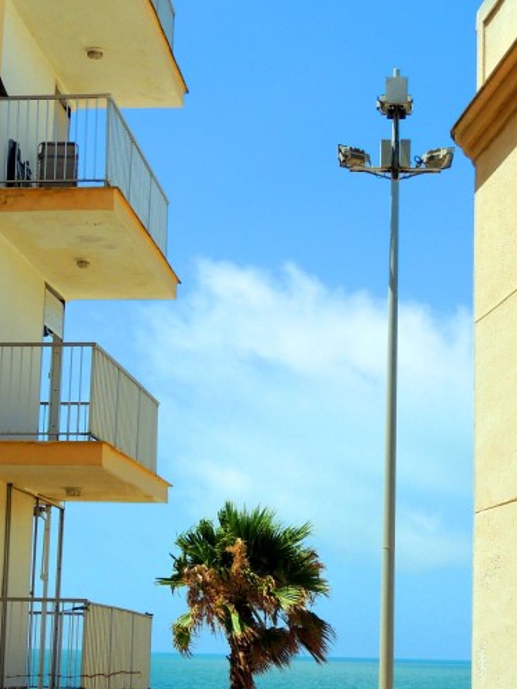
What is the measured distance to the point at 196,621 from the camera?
86.4 ft

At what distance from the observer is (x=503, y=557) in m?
18.3

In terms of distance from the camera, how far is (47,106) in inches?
778

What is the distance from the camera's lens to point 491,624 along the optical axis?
60.8ft

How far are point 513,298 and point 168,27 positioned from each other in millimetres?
6647

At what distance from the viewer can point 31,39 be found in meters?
20.0

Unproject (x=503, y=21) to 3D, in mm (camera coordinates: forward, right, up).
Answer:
(20058, 3326, 4371)

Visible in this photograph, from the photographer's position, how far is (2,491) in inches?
723

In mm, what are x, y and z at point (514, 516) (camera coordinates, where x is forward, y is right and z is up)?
(18008, 3164, -2122)

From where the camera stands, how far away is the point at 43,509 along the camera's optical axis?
2042 cm

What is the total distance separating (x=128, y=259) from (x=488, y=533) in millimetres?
6038

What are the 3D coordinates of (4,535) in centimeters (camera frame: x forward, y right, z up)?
(1846, -321, -242)

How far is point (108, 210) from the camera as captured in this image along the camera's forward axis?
58.6 ft

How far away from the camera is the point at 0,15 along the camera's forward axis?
1600 cm

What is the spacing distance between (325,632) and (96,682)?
32.0 ft
